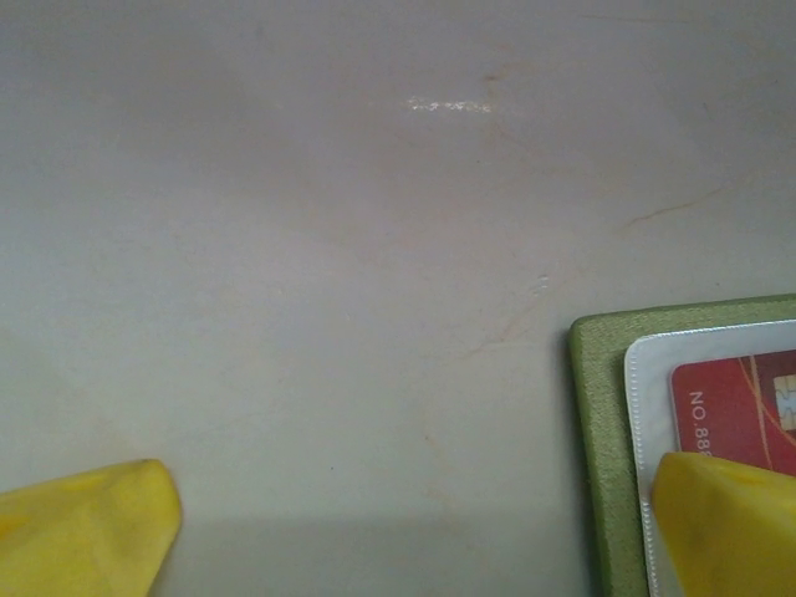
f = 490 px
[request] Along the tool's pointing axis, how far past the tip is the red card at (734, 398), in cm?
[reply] Approx. 1.4 cm
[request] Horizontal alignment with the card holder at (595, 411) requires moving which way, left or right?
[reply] Right
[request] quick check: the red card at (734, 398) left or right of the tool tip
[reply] Right
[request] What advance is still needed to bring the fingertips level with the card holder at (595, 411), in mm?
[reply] Approx. 12 mm
